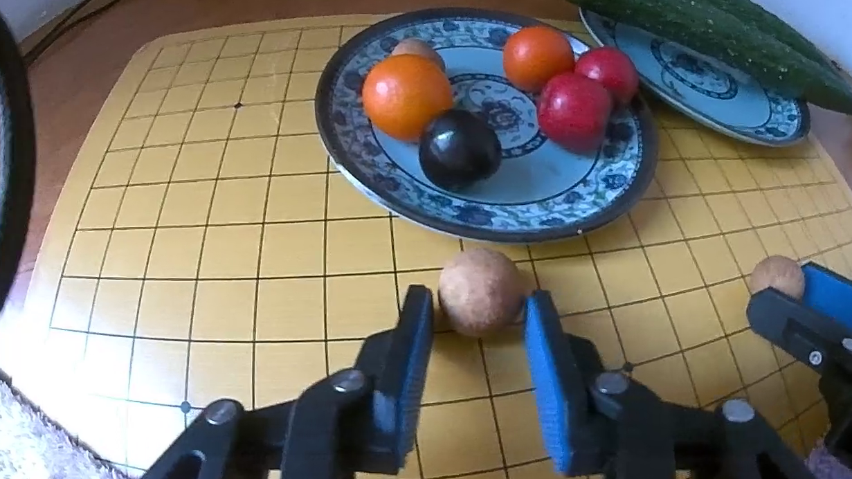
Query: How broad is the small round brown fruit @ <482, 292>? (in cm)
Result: 2.4 cm
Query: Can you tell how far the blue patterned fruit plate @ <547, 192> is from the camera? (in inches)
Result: 6.4 in
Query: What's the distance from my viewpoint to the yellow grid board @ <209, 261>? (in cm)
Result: 12.7 cm
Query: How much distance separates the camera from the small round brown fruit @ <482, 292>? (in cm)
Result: 11.2 cm
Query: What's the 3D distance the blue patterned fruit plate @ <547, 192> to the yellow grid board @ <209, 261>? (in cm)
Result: 12.9 cm
